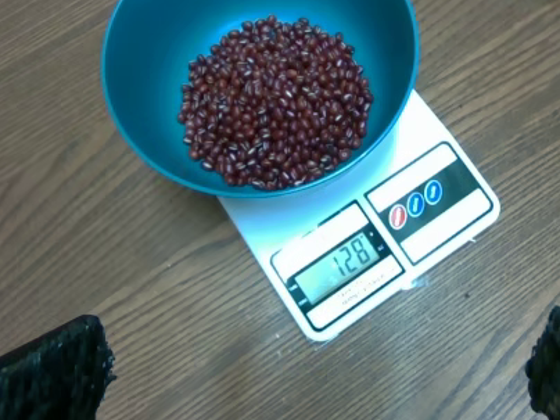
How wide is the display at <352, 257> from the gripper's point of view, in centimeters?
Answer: 2.2 cm or so.
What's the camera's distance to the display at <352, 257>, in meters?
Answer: It's roughly 0.288 m from the lens.
